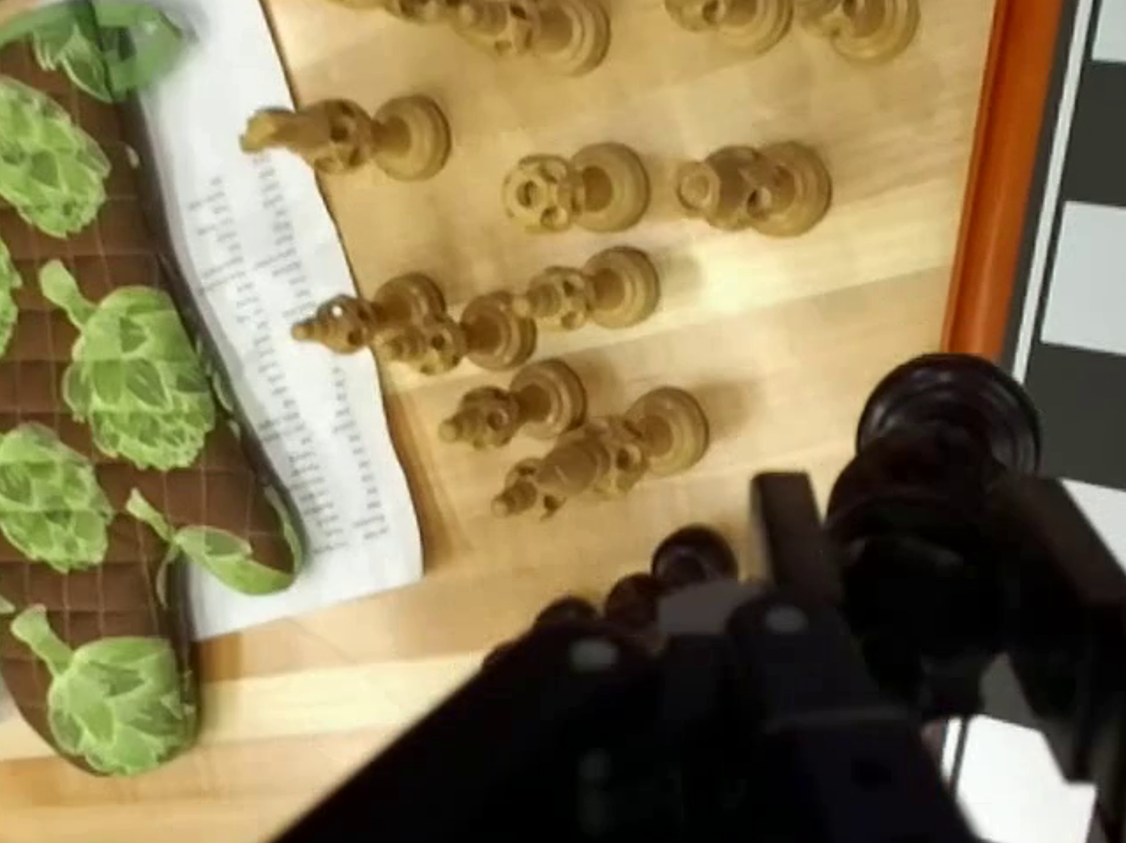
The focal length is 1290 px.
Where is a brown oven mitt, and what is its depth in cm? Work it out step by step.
Location: (120, 487)
Opposite edges: (4, 25), (174, 755)
Size in the image = √((174 - 4)² + (755 - 25)²) = 750 px
Actual size ≈ 30.2 cm
Distance = focal length × actual size / size in the image = 1290 × 30.2 / 750 = 51.9 cm
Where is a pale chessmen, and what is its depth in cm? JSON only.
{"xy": [747, 187], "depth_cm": 36.1}
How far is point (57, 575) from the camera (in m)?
0.54
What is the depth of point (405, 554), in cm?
49.6
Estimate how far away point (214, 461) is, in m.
0.50
